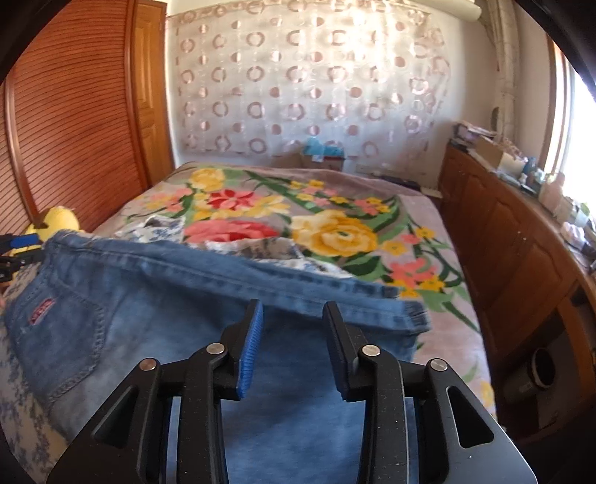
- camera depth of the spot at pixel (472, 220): 115.0 cm
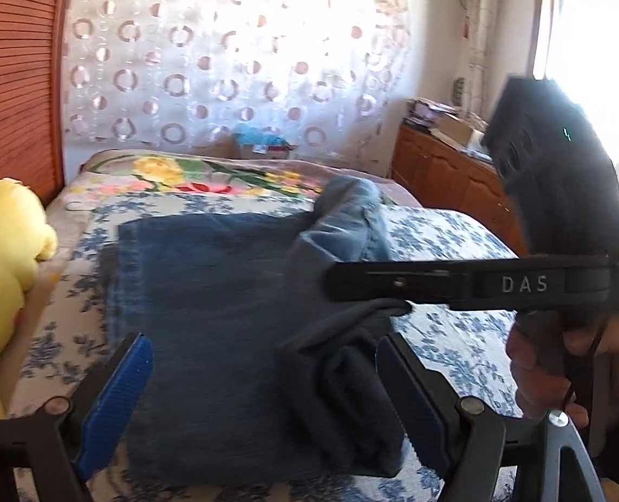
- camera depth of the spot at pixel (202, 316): 21.7 cm
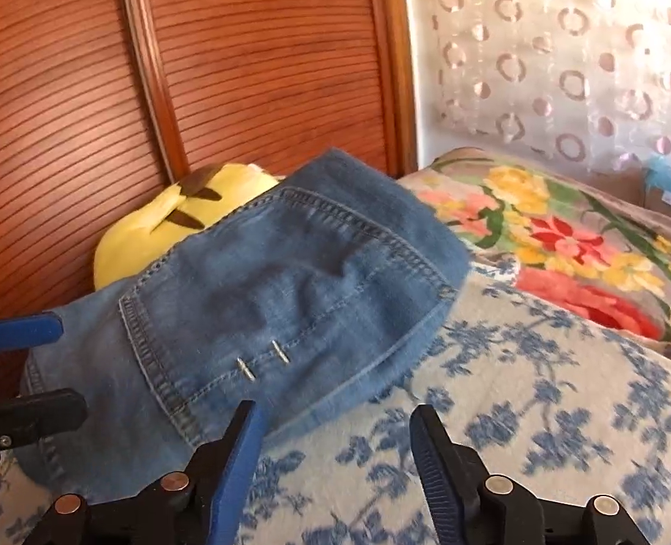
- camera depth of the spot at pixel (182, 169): 70.6 cm
